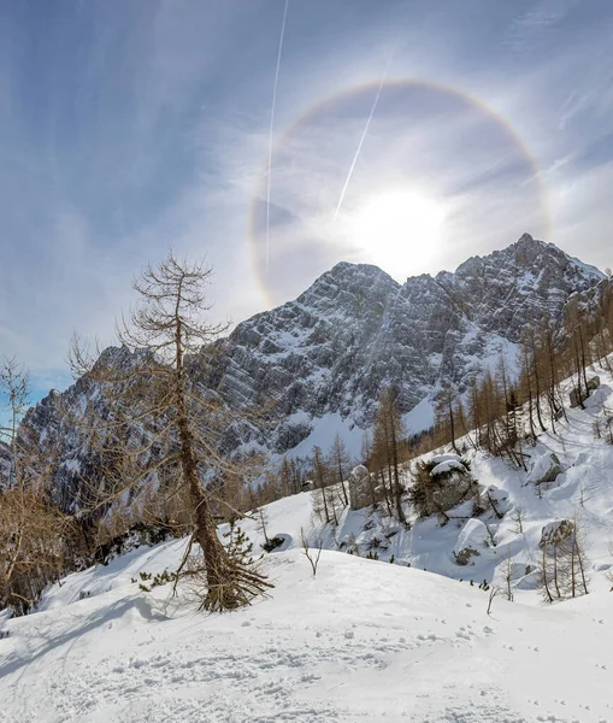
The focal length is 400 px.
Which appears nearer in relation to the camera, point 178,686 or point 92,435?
point 178,686

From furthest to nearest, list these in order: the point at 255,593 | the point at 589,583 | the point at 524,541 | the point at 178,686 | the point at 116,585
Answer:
the point at 116,585 > the point at 524,541 > the point at 589,583 > the point at 255,593 > the point at 178,686

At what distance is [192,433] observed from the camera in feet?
32.2

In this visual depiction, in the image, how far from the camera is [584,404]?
49.7 m

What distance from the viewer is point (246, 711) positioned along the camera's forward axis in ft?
14.0

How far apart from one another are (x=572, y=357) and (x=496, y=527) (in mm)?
35650

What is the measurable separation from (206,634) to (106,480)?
14.3 ft

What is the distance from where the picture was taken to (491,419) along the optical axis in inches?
2032

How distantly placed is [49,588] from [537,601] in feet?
178

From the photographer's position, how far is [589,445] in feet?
134

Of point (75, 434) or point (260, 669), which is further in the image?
point (75, 434)

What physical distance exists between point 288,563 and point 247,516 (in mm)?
2065

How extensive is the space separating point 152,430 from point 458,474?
39.8m

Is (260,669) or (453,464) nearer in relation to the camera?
(260,669)

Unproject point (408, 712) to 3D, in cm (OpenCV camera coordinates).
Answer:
(103, 355, 401)

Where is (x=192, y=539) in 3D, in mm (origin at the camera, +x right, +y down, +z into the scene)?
(-2784, 4322, 9648)

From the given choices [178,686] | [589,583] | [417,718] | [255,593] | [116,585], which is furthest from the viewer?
[116,585]

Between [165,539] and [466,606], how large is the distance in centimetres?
5588

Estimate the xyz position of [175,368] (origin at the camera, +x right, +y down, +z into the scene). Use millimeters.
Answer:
(-3323, 168, 10039)

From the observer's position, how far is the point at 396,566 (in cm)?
1076

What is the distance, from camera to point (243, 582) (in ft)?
29.7

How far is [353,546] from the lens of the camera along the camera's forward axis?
43969 mm

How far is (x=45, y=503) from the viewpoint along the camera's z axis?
482 inches
